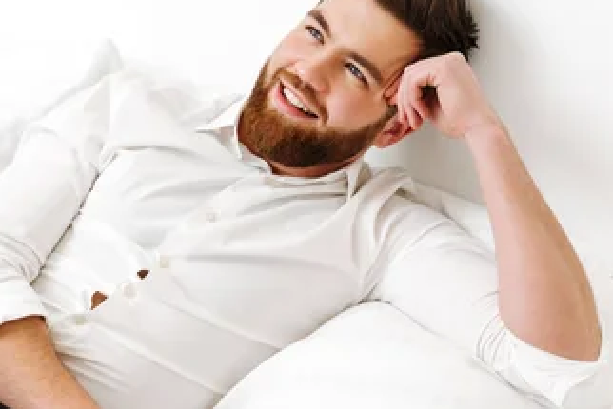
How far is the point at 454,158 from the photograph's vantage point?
1.55 m

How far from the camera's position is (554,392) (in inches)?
49.6

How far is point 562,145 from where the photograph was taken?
145 cm

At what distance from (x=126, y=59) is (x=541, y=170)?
2.45 feet

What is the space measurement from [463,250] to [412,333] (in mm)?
125

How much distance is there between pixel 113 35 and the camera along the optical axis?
194cm

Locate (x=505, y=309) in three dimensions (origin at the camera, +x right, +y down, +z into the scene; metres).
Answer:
(0.22, 0.11, 1.28)

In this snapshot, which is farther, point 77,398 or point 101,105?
point 101,105

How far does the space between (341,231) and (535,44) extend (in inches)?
12.9

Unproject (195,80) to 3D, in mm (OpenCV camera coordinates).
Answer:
(-173, -191, 1815)

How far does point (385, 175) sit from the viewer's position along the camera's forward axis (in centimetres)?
153

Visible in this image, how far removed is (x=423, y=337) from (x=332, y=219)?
0.66ft

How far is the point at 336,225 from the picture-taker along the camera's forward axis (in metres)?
1.46

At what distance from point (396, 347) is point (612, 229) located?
0.31m

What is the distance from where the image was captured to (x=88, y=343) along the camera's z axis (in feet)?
4.60

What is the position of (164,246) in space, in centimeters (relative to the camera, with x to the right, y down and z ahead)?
(-18, 5, 147)

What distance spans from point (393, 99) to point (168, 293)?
372 millimetres

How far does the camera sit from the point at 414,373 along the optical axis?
51.2 inches

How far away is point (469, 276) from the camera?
1.36m
